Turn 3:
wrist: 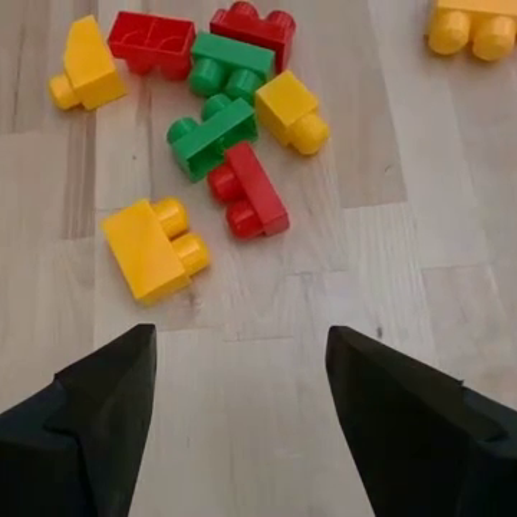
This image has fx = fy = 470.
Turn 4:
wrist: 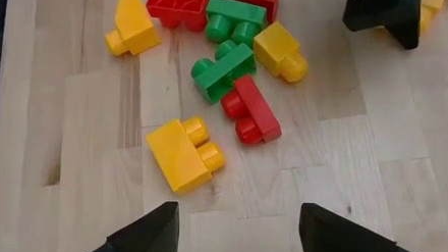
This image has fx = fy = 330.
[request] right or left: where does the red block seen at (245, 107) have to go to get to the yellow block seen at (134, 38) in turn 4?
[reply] Left.
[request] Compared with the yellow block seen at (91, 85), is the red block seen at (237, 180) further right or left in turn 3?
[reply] Right.
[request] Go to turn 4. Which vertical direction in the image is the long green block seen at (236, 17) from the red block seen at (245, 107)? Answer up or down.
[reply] Up.
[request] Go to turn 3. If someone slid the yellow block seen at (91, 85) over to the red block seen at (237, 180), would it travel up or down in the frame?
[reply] Down.
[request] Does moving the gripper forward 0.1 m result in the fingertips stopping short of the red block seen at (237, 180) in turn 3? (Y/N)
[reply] Y.
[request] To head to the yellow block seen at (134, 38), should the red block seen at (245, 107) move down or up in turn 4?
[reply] Up.
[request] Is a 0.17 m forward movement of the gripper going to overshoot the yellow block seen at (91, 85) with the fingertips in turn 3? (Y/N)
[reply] N.
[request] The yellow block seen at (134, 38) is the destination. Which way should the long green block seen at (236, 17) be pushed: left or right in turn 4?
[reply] Left.
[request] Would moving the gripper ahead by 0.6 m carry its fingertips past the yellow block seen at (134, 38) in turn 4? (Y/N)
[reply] Y.
